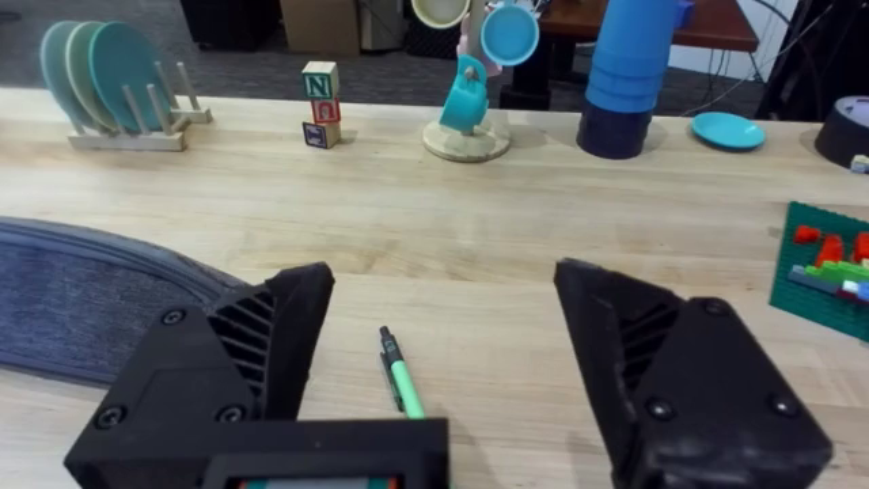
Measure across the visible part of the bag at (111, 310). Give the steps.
Real size ≈ 9.5 cm
Opposite edges: (100, 383), (124, 237)
Apparent size = sqrt((124 - 100)^2 + (383 - 237)^2) = 148 px
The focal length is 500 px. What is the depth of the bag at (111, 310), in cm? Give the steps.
Depth = focal length * real size / apparent size = 500 * 9.5 / 148 = 32.1 cm
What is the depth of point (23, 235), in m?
0.303
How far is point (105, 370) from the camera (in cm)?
30.5
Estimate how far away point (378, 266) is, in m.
0.413
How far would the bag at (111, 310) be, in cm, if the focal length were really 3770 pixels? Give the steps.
Depth = focal length * real size / apparent size = 3770 * 9.5 / 148 = 242.0 cm
